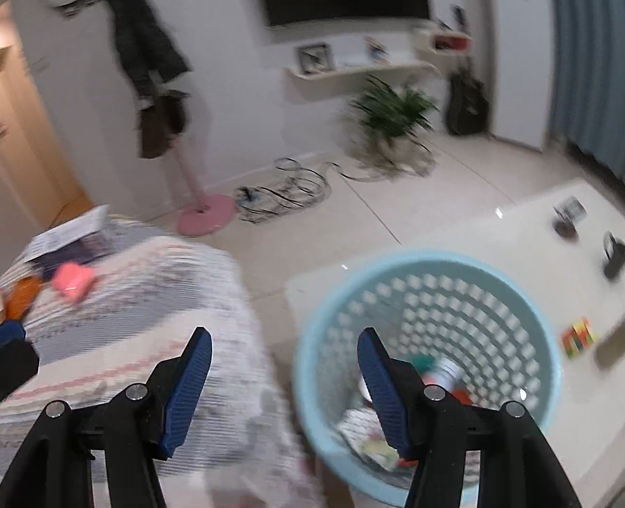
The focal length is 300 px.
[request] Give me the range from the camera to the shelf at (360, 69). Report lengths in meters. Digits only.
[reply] 1.439
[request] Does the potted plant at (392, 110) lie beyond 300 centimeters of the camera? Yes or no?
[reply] No
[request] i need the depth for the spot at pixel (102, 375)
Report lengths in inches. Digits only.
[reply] 7.2
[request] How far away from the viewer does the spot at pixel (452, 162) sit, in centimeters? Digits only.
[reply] 169.8
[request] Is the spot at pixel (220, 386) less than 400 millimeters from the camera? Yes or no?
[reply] Yes
